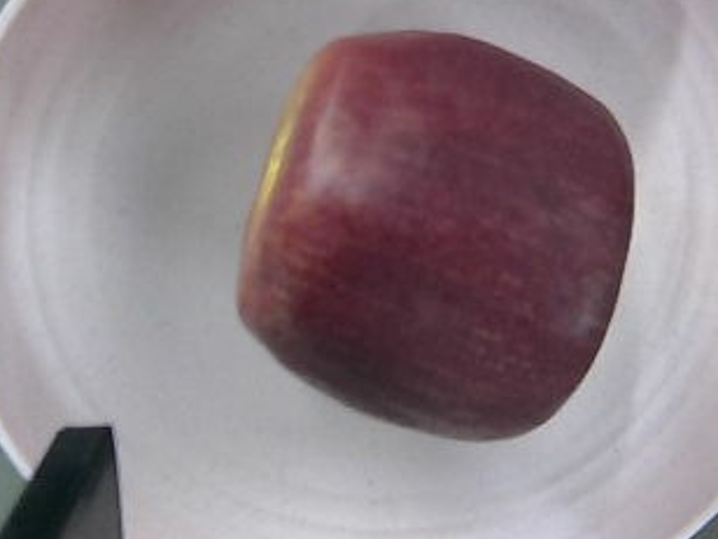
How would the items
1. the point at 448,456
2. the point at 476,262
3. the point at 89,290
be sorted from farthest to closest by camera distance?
the point at 448,456 → the point at 89,290 → the point at 476,262

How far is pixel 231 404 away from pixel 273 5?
10.0 centimetres

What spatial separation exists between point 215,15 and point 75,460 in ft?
0.426

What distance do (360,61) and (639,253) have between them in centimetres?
10.1

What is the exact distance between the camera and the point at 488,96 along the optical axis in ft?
0.617

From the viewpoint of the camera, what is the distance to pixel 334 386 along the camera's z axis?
0.663ft

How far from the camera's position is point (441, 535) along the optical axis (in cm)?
28.4

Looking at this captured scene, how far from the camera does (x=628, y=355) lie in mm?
270

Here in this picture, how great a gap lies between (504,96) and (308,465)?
12.9 cm

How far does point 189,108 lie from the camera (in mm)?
248

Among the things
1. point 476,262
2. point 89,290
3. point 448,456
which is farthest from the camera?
point 448,456

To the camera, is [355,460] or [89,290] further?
[355,460]

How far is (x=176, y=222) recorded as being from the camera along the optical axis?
259mm

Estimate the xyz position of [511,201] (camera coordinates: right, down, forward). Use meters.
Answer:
(0.026, -0.011, 0.182)

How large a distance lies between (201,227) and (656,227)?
0.108 m

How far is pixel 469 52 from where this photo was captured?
0.195 m

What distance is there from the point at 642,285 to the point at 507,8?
0.248ft

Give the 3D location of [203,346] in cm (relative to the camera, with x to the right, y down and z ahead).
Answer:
(-3.8, 1.9, 27.1)

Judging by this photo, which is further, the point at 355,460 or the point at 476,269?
the point at 355,460

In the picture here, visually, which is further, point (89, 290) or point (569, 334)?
point (89, 290)

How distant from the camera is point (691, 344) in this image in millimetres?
264

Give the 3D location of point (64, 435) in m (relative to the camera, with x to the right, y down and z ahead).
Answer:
(-0.038, 0.021, 0.142)

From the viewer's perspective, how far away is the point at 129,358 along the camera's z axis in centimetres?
26.9
